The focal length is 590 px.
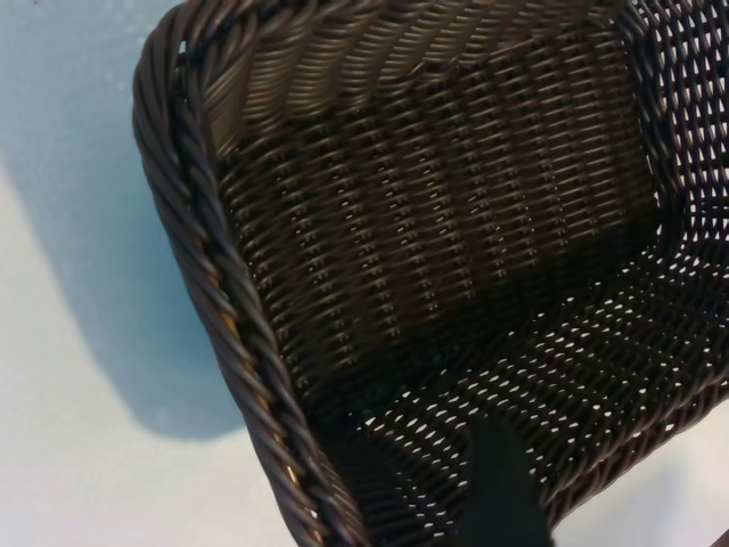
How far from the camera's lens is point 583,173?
0.214 m

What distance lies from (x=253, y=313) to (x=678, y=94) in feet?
0.570

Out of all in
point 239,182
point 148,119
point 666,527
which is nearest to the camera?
point 148,119

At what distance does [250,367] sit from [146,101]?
5.6 centimetres

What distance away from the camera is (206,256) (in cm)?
11.7

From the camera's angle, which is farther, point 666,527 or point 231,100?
point 666,527

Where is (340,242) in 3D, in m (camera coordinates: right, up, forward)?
(-0.010, 0.005, 0.183)

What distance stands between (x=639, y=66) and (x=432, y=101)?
8.1 centimetres

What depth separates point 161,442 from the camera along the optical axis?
179 millimetres

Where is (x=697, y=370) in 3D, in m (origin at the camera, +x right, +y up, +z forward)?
(0.099, -0.034, 0.180)

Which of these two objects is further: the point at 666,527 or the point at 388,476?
the point at 666,527

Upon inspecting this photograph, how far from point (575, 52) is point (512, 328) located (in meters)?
0.098

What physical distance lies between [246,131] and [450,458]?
0.364 feet

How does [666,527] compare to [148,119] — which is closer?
[148,119]

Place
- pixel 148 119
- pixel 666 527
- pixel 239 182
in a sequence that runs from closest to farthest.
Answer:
pixel 148 119 < pixel 239 182 < pixel 666 527

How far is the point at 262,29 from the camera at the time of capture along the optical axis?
0.119 meters

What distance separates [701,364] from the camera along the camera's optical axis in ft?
0.595

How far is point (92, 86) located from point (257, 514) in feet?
0.466

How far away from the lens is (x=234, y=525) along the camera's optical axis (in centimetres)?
19.4

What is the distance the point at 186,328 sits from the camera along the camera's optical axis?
0.177m

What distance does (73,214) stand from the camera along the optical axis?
0.160m

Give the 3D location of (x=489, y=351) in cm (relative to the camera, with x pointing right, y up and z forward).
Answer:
(4.0, -3.2, 20.3)

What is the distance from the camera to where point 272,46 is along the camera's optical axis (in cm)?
13.1
